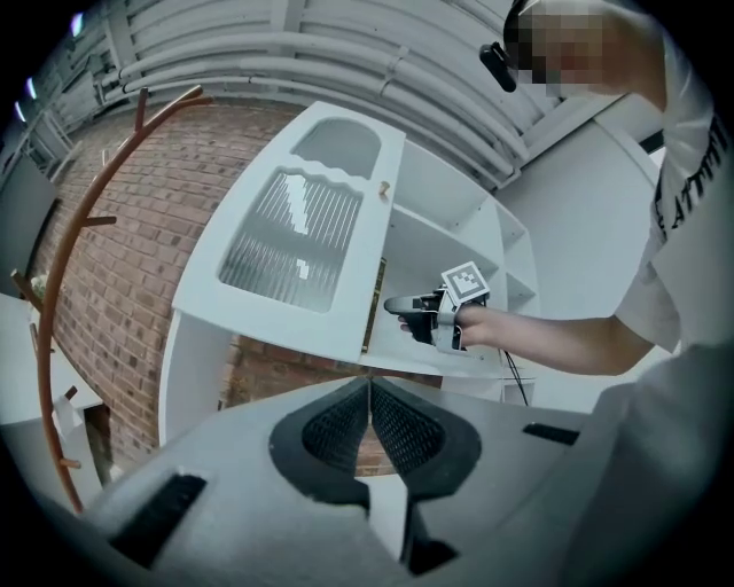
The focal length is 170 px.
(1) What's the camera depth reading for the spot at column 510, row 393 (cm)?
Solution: It's about 50.2 centimeters away.
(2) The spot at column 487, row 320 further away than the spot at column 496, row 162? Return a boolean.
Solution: False
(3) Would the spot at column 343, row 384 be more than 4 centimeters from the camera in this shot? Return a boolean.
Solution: True
